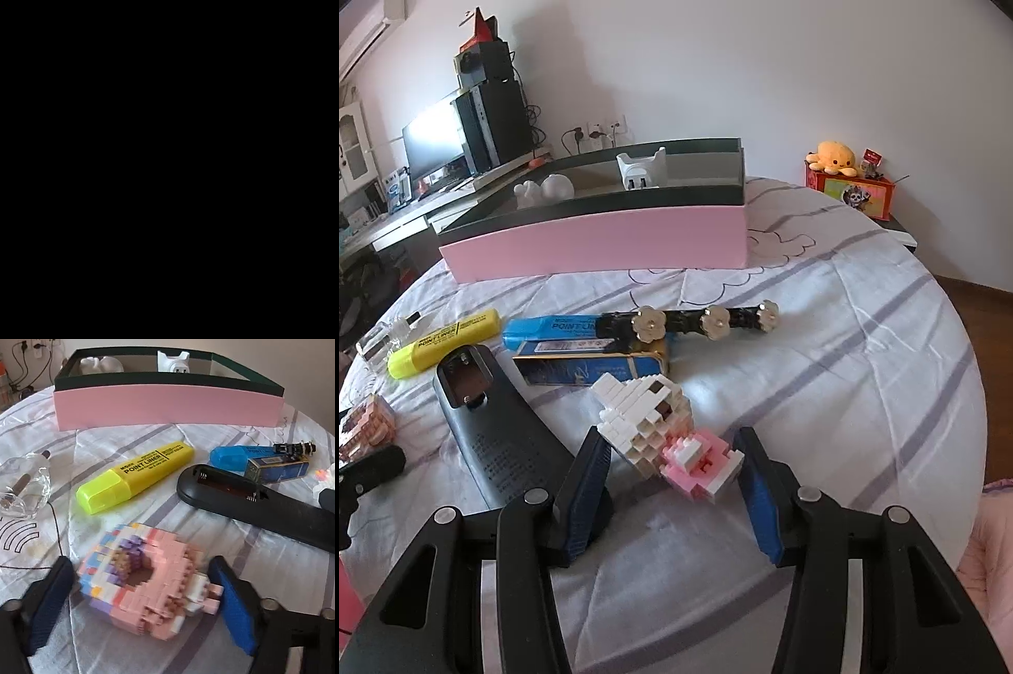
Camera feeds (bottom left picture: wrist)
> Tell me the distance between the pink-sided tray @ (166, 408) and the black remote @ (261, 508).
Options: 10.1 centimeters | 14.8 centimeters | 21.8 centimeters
14.8 centimeters
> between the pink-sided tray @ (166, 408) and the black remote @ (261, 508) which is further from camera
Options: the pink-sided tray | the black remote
the pink-sided tray
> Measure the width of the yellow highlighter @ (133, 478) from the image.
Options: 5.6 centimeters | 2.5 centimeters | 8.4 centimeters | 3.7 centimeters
2.5 centimeters
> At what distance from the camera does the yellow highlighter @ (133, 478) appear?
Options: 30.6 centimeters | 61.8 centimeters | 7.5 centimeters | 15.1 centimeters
15.1 centimeters
